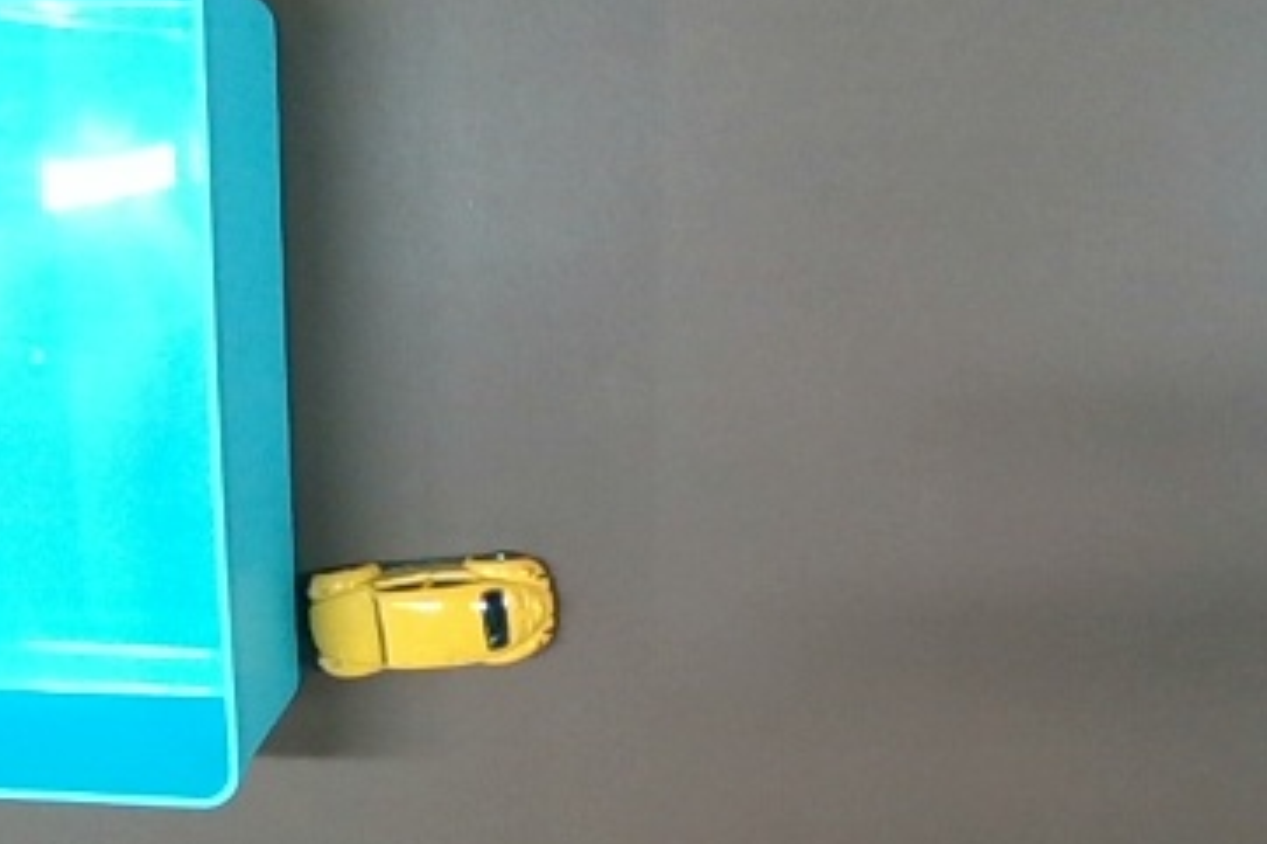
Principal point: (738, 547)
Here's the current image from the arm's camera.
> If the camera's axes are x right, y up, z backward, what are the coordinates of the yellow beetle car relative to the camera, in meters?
(-0.115, -0.027, -0.575)
